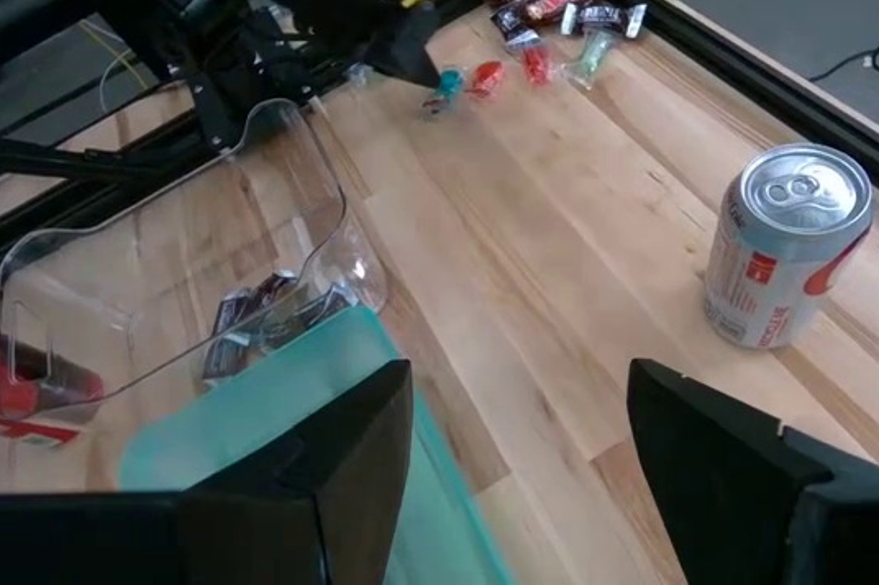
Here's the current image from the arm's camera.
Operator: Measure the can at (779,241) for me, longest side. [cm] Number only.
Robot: 12.6
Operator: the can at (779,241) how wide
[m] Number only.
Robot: 0.067
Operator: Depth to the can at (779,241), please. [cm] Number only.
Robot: 24.4
